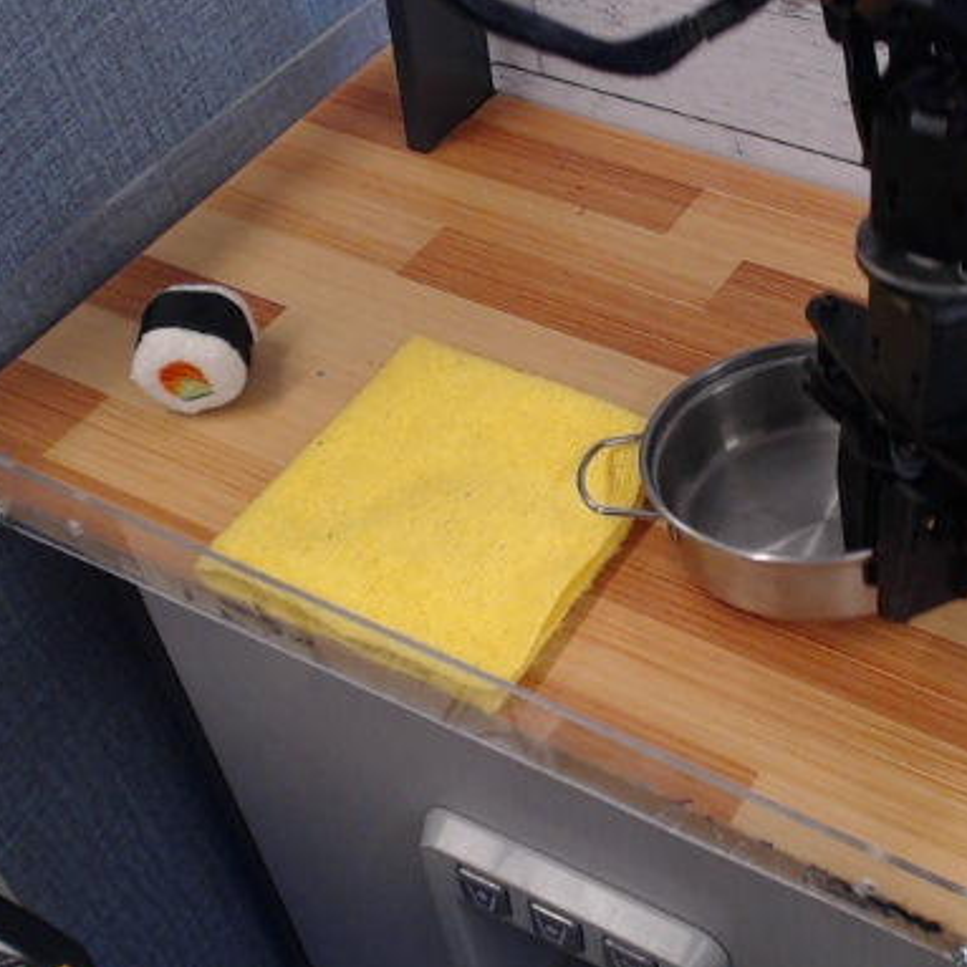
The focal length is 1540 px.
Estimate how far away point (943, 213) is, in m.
0.327
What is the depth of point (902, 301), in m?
0.347
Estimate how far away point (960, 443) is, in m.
0.355
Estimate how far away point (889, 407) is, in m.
0.367
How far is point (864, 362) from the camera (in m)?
0.382
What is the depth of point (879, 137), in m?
0.326
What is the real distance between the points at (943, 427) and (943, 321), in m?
0.031
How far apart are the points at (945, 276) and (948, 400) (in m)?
0.036
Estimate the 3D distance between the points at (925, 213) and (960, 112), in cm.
2.4
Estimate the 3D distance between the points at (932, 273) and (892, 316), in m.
0.026
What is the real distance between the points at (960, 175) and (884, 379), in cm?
6.5
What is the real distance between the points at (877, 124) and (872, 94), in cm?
1.2
